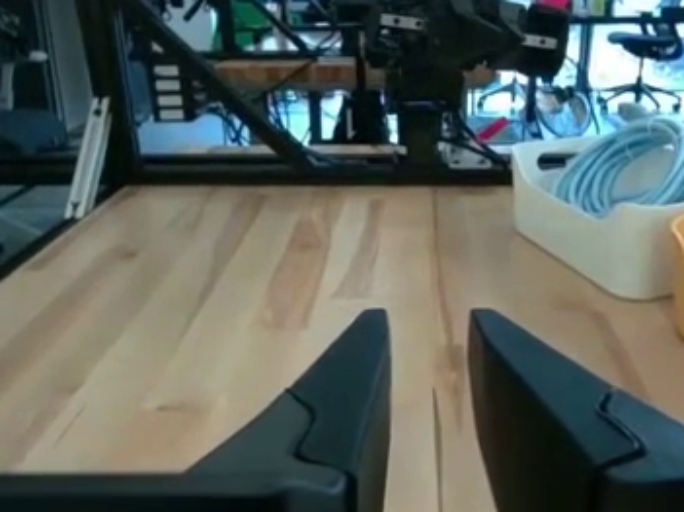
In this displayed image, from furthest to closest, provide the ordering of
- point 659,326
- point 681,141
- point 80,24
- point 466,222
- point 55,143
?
point 55,143 > point 80,24 > point 466,222 > point 681,141 > point 659,326

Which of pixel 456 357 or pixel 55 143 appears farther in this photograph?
pixel 55 143

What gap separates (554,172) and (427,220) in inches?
5.34

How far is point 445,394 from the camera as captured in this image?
38.5cm

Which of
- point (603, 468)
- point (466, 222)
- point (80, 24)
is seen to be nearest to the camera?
point (603, 468)

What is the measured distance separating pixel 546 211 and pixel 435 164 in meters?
0.23

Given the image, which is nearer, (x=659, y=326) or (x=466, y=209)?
(x=659, y=326)

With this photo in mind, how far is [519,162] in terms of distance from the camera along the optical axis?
59.2 centimetres

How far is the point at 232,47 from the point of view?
6.982ft

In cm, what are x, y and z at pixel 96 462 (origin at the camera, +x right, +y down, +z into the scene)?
(-12.9, 10.9, 34.7)

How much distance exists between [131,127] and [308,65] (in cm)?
110.1

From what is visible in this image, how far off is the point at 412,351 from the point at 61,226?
0.42 m

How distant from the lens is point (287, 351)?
1.432ft

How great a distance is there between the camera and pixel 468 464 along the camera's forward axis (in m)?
0.33

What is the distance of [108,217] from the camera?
27.08 inches

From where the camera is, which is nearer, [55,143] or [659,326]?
[659,326]

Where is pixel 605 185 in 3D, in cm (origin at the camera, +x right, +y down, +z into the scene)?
(24.5, -6.5, 57.3)

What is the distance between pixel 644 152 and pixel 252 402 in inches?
16.30

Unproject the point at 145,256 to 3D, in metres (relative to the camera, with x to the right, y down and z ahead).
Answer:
(-0.178, 0.000, 0.591)

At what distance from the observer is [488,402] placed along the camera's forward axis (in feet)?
0.33

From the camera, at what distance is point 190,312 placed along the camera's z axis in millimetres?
491

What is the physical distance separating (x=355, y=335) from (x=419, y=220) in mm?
559

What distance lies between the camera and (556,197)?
53.4cm
